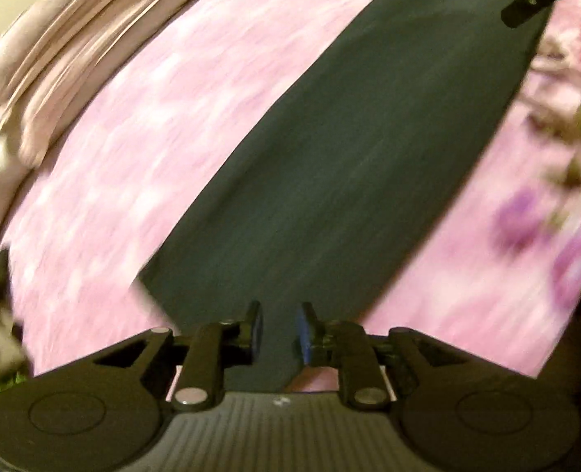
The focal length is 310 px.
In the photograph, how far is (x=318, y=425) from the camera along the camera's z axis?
5.3cm

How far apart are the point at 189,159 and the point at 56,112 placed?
396mm

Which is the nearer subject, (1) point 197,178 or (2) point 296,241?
(2) point 296,241

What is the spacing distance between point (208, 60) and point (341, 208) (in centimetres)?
33.2

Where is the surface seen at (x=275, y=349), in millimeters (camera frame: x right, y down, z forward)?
(-11, 85, 219)

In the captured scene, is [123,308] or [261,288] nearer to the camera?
[261,288]

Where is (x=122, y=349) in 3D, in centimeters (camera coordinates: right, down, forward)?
(-5.1, 3.4, 7.9)

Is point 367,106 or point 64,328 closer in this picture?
point 367,106

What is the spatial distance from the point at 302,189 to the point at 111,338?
0.259m

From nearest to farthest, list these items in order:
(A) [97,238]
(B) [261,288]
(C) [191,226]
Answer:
(B) [261,288], (C) [191,226], (A) [97,238]

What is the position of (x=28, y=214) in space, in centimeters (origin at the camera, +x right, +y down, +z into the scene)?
(-53.1, -4.5, 45.5)

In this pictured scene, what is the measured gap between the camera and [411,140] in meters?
0.238

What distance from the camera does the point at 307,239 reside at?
0.786ft

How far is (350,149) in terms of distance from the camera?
25.4cm

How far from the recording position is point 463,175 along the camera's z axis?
0.215 meters

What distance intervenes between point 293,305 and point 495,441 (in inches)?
7.48

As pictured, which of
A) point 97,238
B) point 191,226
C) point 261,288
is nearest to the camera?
point 261,288

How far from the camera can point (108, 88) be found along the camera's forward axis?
485 millimetres

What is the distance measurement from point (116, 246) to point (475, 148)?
0.389 m

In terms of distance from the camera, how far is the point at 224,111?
0.339m

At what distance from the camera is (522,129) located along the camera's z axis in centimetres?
20.7

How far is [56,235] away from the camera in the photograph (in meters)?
0.389

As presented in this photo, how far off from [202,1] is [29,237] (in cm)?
60.0
